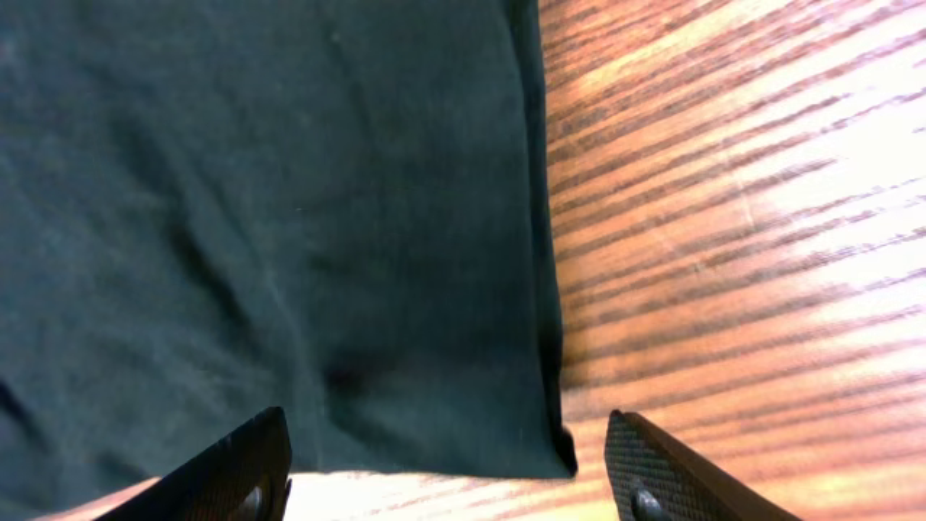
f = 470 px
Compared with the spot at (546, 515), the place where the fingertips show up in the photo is higher.
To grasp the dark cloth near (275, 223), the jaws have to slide left.
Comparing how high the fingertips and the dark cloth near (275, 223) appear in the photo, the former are lower.
